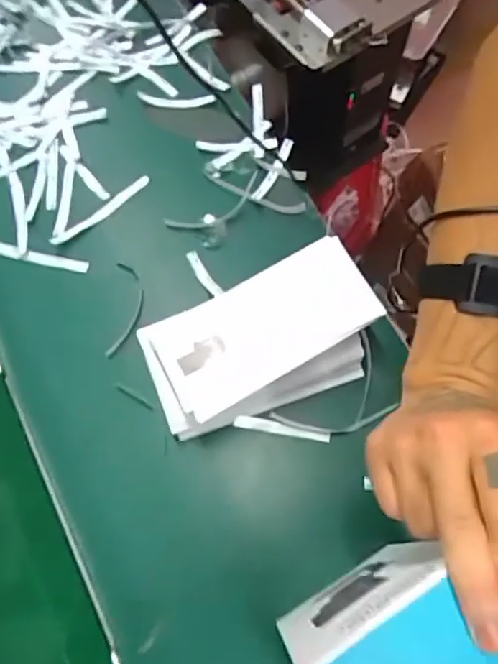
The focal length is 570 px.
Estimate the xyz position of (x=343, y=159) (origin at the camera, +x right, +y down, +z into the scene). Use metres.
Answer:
(0.154, -0.283, 0.932)

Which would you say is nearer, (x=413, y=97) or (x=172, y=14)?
(x=172, y=14)

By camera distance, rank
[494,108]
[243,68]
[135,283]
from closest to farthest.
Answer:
[494,108], [135,283], [243,68]

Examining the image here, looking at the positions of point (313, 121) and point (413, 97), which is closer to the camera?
point (313, 121)

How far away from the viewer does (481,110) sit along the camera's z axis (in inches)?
13.15

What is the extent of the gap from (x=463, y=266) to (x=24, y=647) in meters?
0.515

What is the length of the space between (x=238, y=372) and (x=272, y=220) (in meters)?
0.204

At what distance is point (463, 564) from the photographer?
251 millimetres

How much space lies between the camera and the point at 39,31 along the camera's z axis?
67.5cm

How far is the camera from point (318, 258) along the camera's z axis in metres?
0.504

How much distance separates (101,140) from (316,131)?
1.229 ft

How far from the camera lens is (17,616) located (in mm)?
542

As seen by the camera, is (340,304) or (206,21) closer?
(340,304)

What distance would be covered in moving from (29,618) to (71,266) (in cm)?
34.2

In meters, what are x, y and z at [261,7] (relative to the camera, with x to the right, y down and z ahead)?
(0.016, -0.383, 0.678)

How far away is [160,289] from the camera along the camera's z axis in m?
0.566

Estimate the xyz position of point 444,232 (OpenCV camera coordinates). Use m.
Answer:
(0.120, -0.061, 0.347)

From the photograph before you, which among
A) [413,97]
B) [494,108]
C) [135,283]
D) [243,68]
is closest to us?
[494,108]

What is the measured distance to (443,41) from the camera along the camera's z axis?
1.480 m

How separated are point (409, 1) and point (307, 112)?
0.678 ft

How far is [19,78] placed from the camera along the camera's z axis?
666 mm

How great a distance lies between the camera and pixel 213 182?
0.614 meters

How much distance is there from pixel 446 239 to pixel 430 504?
16.0 centimetres
